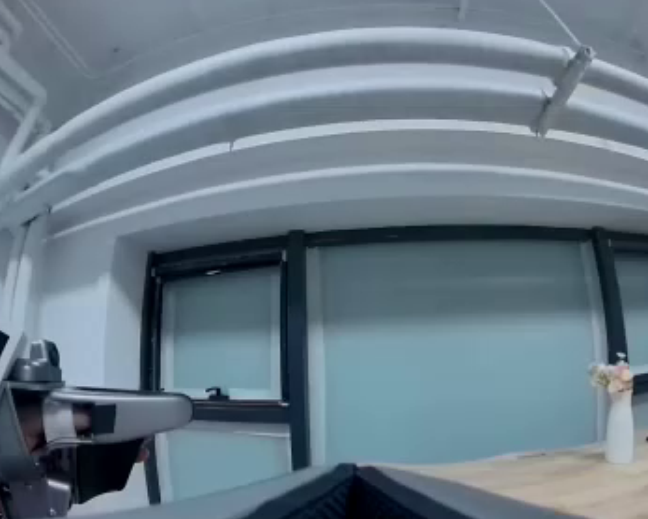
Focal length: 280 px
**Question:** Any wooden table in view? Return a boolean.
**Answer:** True

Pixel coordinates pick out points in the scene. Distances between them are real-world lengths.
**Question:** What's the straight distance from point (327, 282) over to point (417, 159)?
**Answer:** 79 cm

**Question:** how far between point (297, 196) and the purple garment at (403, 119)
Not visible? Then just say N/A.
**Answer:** N/A

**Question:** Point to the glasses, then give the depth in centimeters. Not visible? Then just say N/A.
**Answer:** N/A

